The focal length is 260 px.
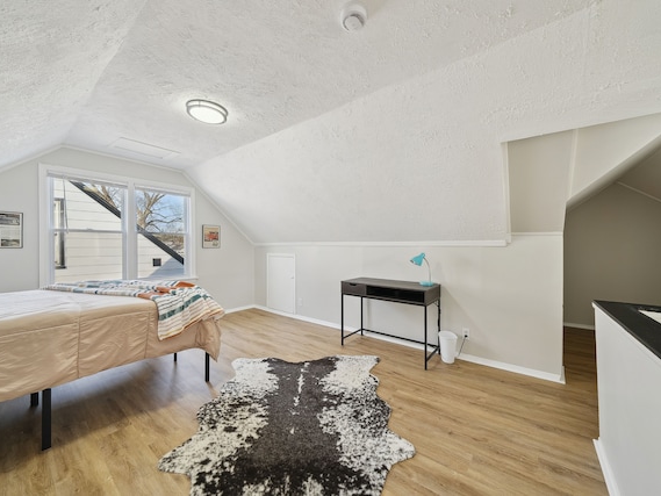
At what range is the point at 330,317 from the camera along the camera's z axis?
4.20 metres

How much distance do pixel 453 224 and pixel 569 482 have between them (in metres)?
2.12

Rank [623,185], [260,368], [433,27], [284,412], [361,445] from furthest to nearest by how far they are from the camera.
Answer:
1. [623,185]
2. [260,368]
3. [284,412]
4. [361,445]
5. [433,27]

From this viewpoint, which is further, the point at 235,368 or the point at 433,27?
the point at 235,368

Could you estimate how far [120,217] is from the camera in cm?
398

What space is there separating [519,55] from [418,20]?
65cm

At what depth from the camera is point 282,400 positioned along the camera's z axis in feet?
7.16

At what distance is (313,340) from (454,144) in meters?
2.84

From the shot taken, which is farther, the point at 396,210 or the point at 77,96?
the point at 396,210

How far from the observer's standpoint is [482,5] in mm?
1256

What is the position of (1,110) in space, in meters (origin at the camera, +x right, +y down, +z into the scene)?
(-2.08, -0.87, 1.75)

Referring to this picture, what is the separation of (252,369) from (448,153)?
2.78 metres

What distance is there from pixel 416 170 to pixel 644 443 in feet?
7.13

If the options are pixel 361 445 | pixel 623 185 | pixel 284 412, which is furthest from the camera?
pixel 623 185

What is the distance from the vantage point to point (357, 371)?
104 inches

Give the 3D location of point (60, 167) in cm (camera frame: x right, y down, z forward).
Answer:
(-335, -100, 340)

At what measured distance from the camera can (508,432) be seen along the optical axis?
1.77 metres

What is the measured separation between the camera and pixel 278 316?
4805 millimetres

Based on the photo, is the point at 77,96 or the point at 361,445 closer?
the point at 361,445

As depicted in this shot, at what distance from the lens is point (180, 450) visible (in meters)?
1.67

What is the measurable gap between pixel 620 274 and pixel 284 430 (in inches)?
193

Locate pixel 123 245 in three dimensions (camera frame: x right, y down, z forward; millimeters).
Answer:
(-3039, -33, 3990)

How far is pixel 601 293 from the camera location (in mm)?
3760
